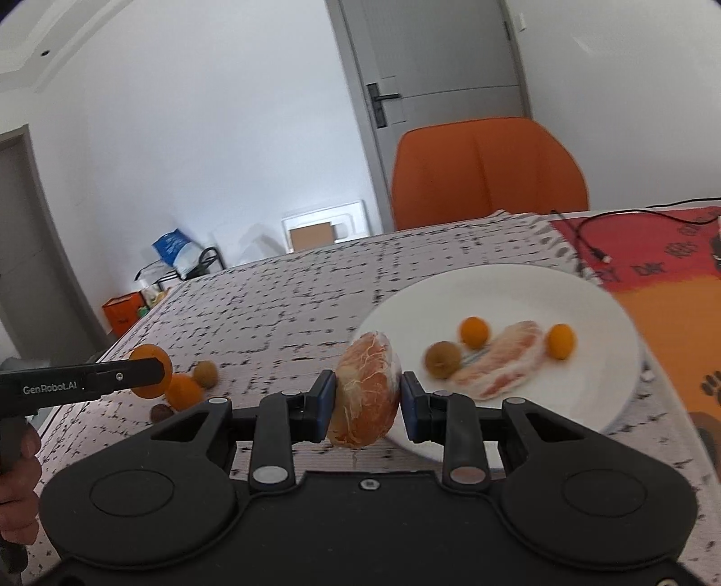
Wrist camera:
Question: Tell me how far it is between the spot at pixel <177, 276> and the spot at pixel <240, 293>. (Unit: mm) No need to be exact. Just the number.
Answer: 1711

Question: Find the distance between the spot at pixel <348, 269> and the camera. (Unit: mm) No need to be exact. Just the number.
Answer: 452

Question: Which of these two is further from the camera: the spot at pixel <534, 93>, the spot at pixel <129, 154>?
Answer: spot at pixel <129, 154>

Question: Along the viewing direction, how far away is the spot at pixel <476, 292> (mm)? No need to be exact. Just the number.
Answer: 289

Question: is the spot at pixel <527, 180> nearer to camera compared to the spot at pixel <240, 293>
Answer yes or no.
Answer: no

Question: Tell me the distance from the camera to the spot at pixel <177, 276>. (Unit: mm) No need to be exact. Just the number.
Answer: 1851

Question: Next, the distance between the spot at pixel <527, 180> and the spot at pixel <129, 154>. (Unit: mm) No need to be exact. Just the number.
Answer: 2227

